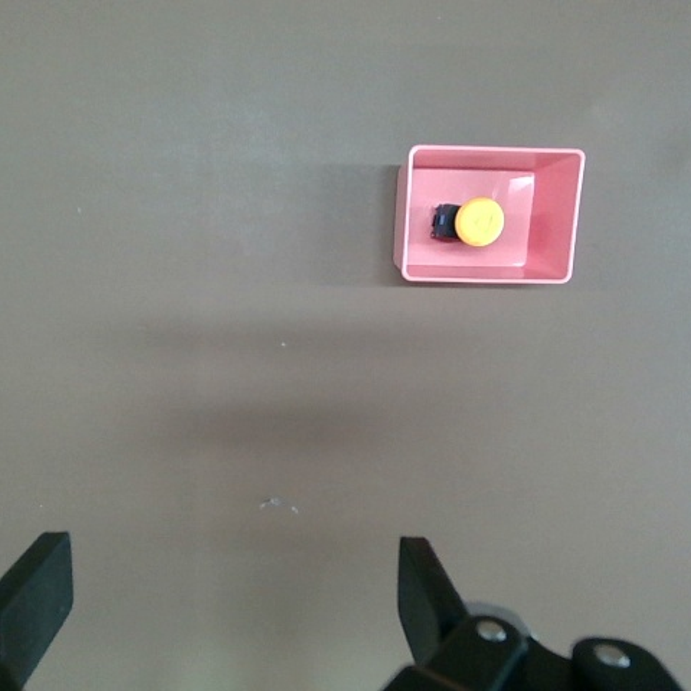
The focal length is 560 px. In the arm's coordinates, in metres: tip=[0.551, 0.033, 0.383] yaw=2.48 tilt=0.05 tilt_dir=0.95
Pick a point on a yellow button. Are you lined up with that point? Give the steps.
Yellow button: at (480, 219)
Where the gripper would land: (261, 342)
Offset right in the picture ≈ 0.178 m
Offset up in the picture ≈ 0.110 m
Picture right, in the arm's axes = (cos(yaw), sin(yaw)) = (cos(2.48), sin(2.48)) = (-0.789, 0.614)
Picture up, in the arm's axes = (-sin(yaw), cos(yaw)) = (-0.614, -0.789)
Move = offset right × picture right + offset up × picture up = 0.178 × (-0.789, 0.614) + 0.110 × (-0.614, -0.789) = (-0.208, 0.023) m
Goal = tip + move = (0.551, 0.033) + (-0.208, 0.023) = (0.343, 0.056) m
Distance to move = √((-0.208)² + 0.023²) = 0.209 m
Lined up (within 0.02 m)? 0.209 ≥ 0.02, so no
